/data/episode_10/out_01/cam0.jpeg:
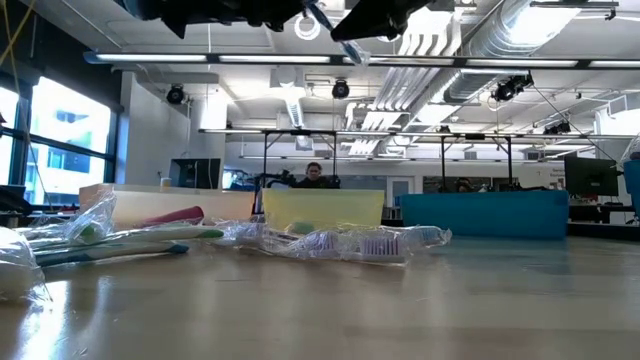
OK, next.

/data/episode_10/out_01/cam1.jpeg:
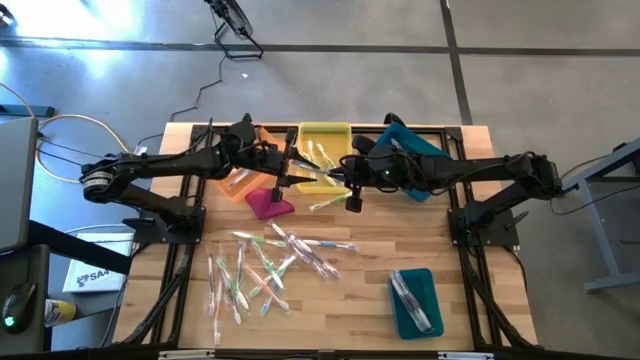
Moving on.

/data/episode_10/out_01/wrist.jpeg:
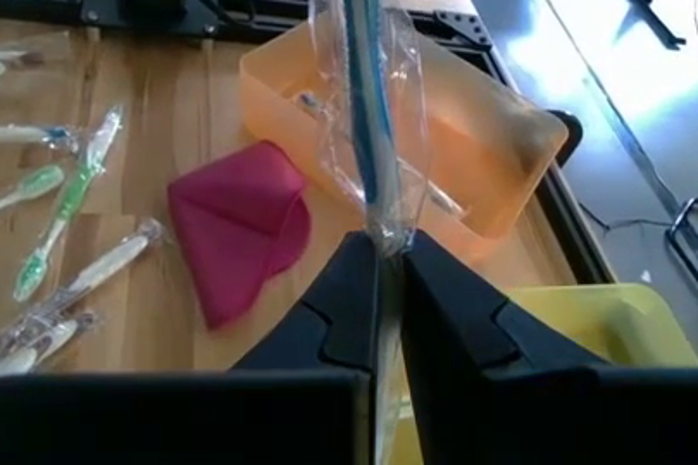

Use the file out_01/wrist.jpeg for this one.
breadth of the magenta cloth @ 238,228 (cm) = 9.8
